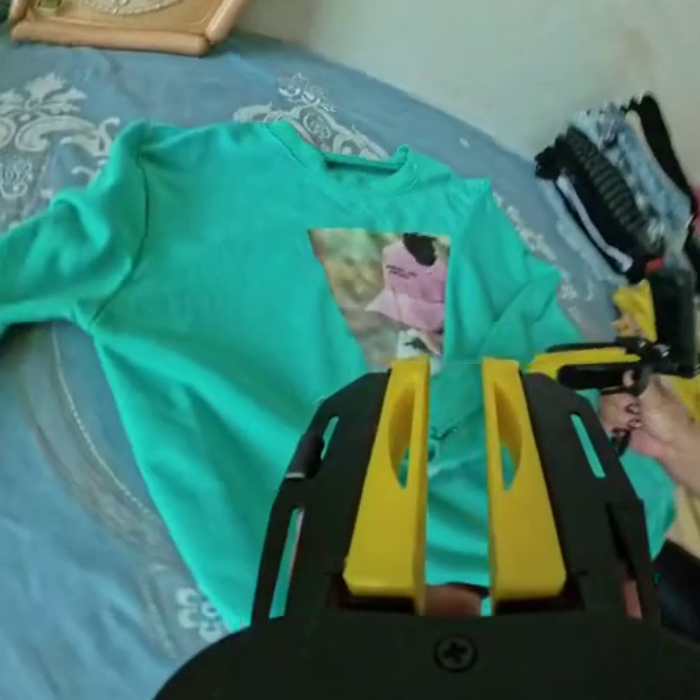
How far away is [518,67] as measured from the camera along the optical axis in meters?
0.770

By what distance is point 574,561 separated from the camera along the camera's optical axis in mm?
53

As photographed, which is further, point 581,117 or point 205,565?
point 581,117

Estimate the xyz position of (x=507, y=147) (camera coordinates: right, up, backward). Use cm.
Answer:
(46.0, 65.8, -100.6)

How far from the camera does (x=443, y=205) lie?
59.4 centimetres

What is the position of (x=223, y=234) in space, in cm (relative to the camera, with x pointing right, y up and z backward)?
(-12.8, 11.3, -35.7)

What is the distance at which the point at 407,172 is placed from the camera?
1.861ft

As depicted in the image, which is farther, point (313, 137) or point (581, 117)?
point (581, 117)

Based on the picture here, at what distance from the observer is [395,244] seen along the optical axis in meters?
0.479

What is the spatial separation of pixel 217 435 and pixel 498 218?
0.632 meters

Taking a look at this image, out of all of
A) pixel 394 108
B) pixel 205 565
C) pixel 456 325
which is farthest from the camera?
pixel 394 108

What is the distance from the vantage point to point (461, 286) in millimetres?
489

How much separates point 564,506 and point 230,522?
0.221 m

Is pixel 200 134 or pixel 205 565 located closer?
pixel 205 565

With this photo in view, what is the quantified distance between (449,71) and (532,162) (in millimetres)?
482

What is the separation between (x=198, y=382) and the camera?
266 millimetres

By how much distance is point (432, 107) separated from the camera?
0.841 metres

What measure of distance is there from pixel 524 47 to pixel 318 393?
3.365ft

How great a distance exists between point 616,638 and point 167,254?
368mm

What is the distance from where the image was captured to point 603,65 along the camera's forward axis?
74.1 centimetres

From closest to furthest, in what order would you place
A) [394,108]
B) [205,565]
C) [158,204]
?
1. [205,565]
2. [158,204]
3. [394,108]

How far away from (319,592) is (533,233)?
0.887m

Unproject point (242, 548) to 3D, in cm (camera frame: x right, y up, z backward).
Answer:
(-7.7, -12.5, -22.0)
